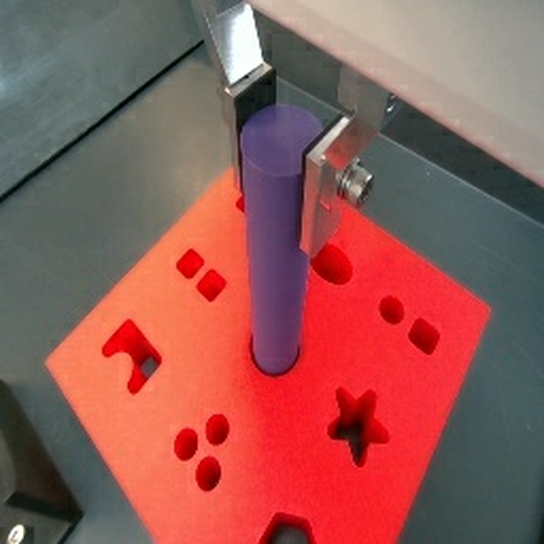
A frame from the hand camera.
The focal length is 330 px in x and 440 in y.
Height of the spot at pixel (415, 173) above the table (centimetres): 0.0
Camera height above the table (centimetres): 26.4
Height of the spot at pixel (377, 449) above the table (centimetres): 4.8
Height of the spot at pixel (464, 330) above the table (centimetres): 4.8
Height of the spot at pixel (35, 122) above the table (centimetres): 2.7
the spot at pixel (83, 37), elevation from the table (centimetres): 5.5
